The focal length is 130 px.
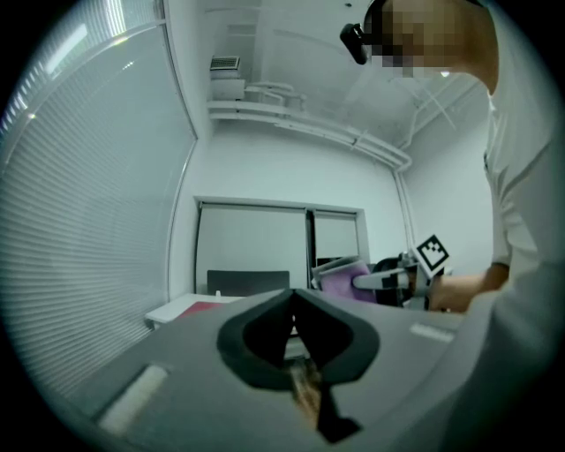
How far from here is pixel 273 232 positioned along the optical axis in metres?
1.69

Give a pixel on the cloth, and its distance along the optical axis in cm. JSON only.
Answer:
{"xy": [341, 282], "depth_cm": 25.7}

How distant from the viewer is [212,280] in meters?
1.20

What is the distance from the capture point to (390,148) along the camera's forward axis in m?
1.88

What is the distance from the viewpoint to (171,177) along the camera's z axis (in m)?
0.98

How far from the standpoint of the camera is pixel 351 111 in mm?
1751

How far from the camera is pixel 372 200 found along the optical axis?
2.02 m

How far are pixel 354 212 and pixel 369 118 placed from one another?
179.3cm

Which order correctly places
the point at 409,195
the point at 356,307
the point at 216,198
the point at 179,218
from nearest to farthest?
1. the point at 356,307
2. the point at 179,218
3. the point at 216,198
4. the point at 409,195

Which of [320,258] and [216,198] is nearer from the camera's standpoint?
[216,198]

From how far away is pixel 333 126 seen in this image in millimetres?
1682

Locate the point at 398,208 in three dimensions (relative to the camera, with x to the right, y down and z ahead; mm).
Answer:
(2206, -298, 2178)

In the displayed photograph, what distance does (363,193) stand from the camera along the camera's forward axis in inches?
78.95

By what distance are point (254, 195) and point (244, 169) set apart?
0.42 metres

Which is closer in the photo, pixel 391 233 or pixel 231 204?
pixel 231 204

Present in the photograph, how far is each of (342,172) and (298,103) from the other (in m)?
1.31

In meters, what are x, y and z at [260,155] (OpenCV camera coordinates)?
(-0.368, -0.970, 1.760)

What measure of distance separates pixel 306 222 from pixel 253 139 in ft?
4.97
